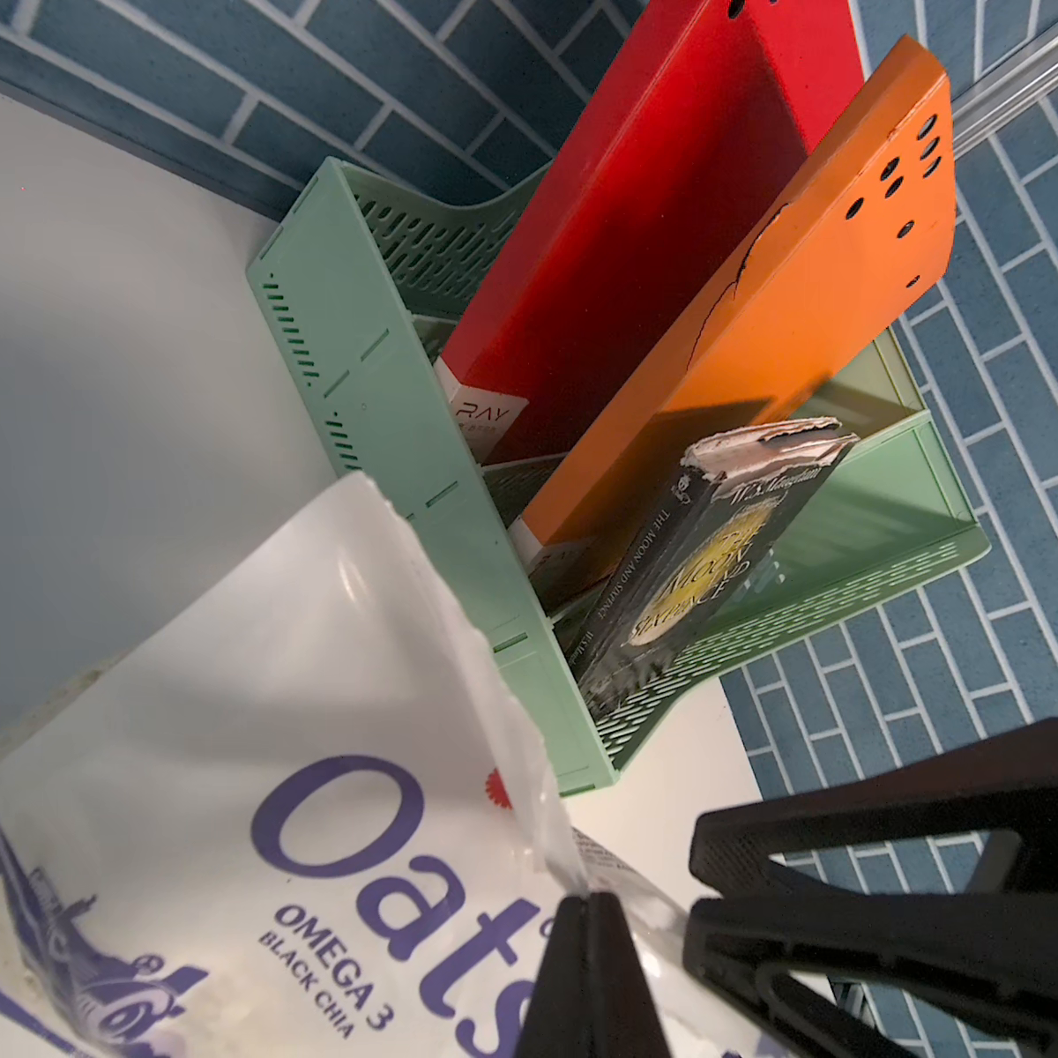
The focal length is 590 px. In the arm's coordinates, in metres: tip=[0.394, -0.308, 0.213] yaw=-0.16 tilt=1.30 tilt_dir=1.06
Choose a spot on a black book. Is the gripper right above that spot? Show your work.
Black book: pixel (751, 472)
Going straight down, the gripper lands at: (123, 985)
Offset right in the picture ≈ 0.096 m
Offset up in the picture ≈ 0.161 m
Picture right, in the arm's axes = (cos(yaw), sin(yaw)) = (cos(-0.16), sin(-0.16)) = (0.987, -0.159)
Picture up, in the arm's axes = (-sin(yaw), cos(yaw)) = (0.159, 0.987)
Move = offset right × picture right + offset up × picture up = 0.096 × (0.987, -0.159) + 0.161 × (0.159, 0.987) = (0.120, 0.144) m
New position = tip + move = (0.394, -0.308) + (0.120, 0.144) = (0.514, -0.164) m
Length of the move = √(0.120² + 0.144²) = 0.187 m
Lined up (within 0.02 m)? 0.187 ≥ 0.02, so no
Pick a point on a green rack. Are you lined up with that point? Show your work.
Green rack: pixel (375, 255)
Going straight down, the gripper lands at: (123, 985)
Offset right in the picture ≈ -0.039 m (measured in the arm's xy plane; from this camera angle, the point appears right of the landing spot)
Offset up in the picture ≈ 0.270 m
Picture right, in the arm's axes = (cos(yaw), sin(yaw)) = (cos(-0.16), sin(-0.16)) = (0.987, -0.159)
Picture up, in the arm's axes = (-sin(yaw), cos(yaw)) = (0.159, 0.987)
Move = offset right × picture right + offset up × picture up = -0.039 × (0.987, -0.159) + 0.270 × (0.159, 0.987) = (0.004, 0.273) m
New position = tip + move = (0.394, -0.308) + (0.004, 0.273) = (0.398, -0.035) m
Length of the move = √(0.004² + 0.273²) = 0.273 m
Lined up (within 0.02 m)? 0.273 ≥ 0.02, so no
